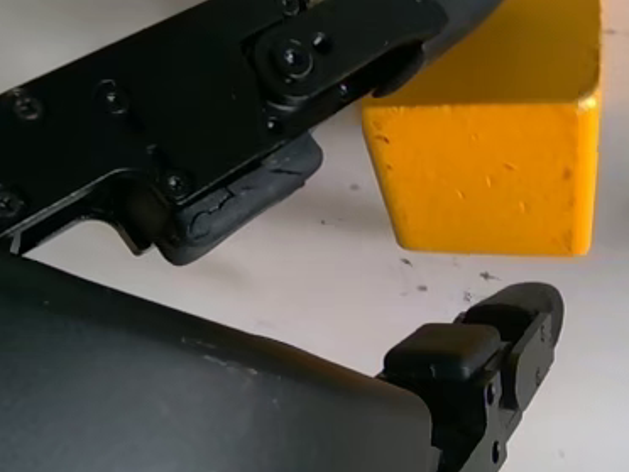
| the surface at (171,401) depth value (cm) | 6.5 |
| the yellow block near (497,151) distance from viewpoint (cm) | 13.0 |
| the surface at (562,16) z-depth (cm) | 13.2 |
